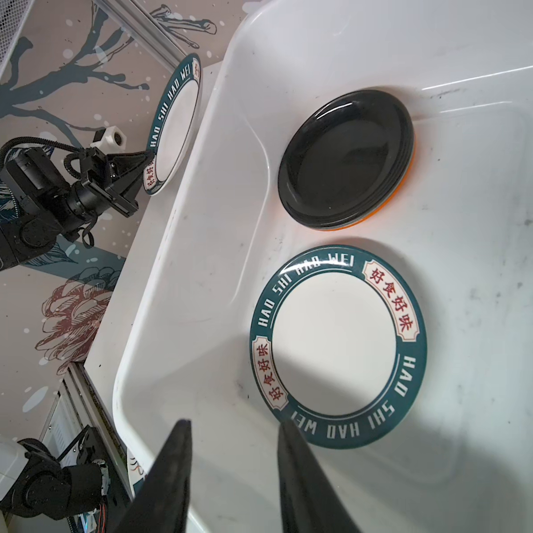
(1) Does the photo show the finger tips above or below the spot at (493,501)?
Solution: In the photo, the finger tips are above the spot at (493,501).
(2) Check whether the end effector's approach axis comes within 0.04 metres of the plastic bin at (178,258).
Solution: nope
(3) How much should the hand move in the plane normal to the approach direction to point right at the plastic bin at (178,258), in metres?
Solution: Go 0.055 metres left and 0.050 metres down.
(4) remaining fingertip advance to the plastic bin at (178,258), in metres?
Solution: Around 0.221 metres forward.
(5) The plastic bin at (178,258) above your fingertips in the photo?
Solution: Yep.
